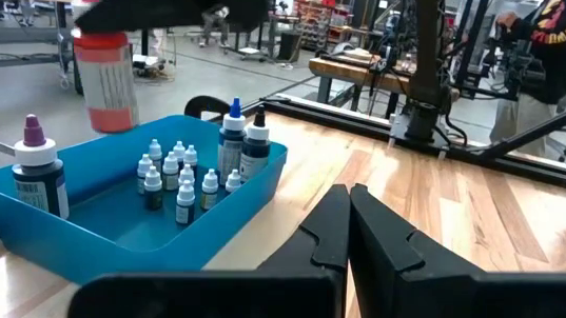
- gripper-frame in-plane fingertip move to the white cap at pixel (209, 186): 143mm to the left, then 130mm down
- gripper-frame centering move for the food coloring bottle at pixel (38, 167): 256mm to the left, then 64mm down
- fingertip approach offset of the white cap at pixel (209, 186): 264mm
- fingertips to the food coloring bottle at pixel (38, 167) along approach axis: 171mm
